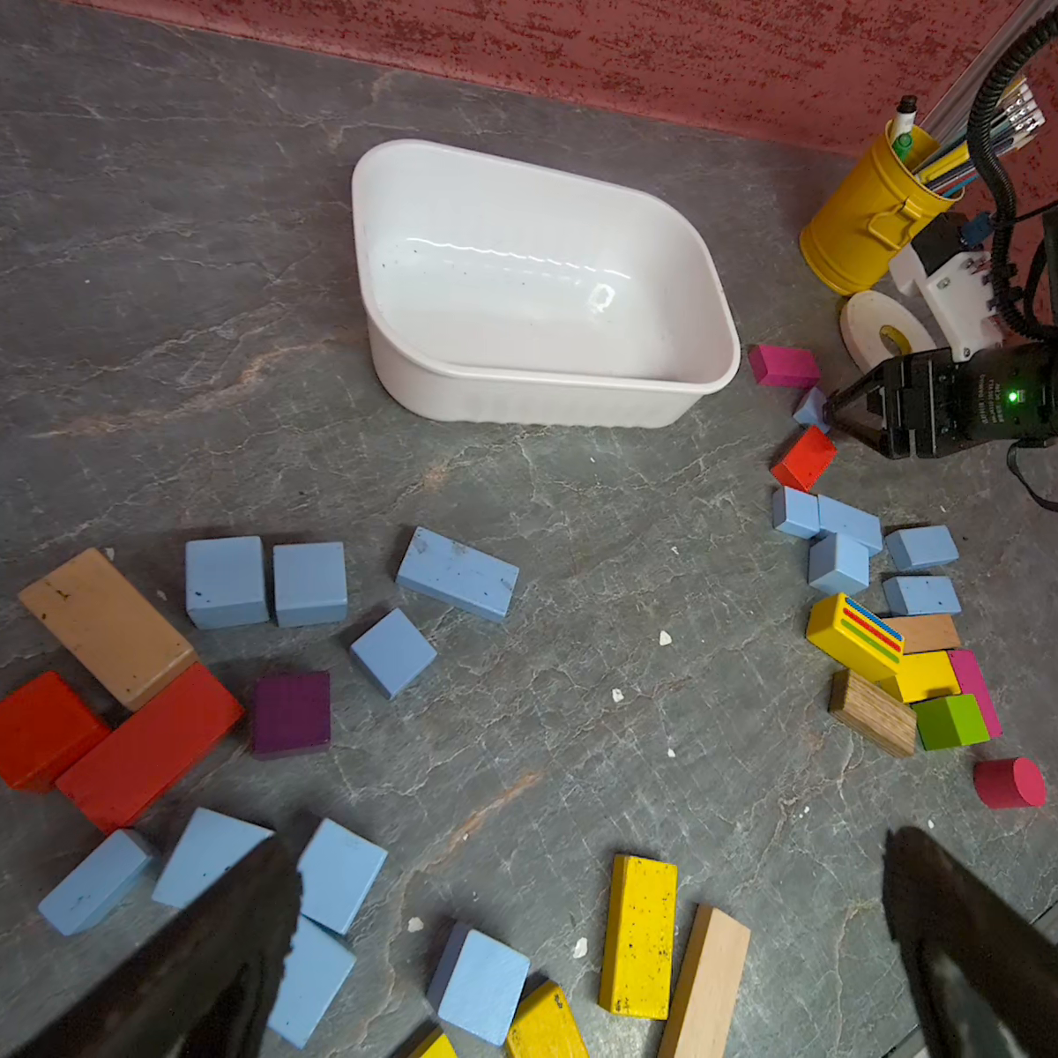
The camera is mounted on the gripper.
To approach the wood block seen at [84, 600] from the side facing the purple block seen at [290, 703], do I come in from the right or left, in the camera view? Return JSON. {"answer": "right"}
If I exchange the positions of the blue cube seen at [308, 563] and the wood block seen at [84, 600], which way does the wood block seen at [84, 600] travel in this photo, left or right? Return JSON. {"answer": "right"}
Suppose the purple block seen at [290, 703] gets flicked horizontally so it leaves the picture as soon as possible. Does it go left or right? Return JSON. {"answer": "left"}
